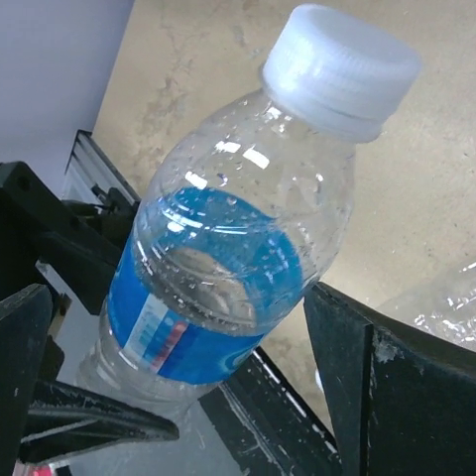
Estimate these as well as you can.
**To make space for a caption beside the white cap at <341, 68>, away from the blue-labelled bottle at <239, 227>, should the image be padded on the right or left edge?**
right

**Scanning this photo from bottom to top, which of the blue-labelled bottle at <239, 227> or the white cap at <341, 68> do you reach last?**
the white cap

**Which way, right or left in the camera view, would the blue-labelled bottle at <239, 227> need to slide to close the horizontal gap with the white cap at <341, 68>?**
right

